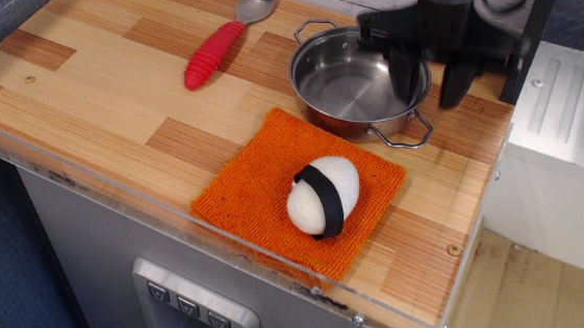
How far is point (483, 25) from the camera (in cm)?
39.5
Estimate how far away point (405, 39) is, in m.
0.398
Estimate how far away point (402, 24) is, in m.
0.402
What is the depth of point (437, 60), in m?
0.412
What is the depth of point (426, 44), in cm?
39.2
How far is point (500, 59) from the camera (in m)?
0.400
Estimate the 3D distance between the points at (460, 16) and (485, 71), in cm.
5.7
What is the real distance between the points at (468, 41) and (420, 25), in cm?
3.3
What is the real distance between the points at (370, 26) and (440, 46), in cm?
4.6
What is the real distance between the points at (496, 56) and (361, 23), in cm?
8.7
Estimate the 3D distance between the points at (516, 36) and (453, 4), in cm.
6.2
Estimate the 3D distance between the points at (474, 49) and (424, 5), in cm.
4.6
